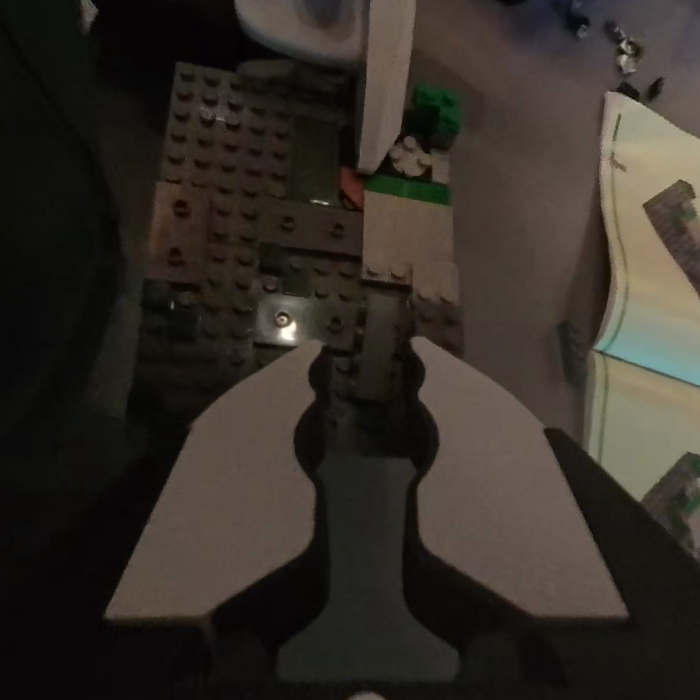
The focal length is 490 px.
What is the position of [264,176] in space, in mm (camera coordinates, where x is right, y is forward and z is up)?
(-27, 166, 55)

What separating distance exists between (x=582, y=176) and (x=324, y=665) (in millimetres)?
304

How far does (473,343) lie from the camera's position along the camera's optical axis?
0.827 ft

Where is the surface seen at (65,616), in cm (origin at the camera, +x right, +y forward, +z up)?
(-3.6, 6.2, -3.4)

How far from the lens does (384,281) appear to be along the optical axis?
161 millimetres

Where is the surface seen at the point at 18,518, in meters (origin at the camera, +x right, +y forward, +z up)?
(-0.117, 0.177, -0.061)

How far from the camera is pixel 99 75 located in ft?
0.779

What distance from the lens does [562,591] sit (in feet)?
0.207

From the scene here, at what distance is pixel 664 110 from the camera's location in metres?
0.353

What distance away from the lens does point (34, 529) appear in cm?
17.7

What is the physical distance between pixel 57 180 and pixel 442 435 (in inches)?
5.40

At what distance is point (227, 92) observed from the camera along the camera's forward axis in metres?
0.172

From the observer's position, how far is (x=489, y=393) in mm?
103

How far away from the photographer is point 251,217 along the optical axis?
161 mm

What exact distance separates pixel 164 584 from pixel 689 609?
0.069m
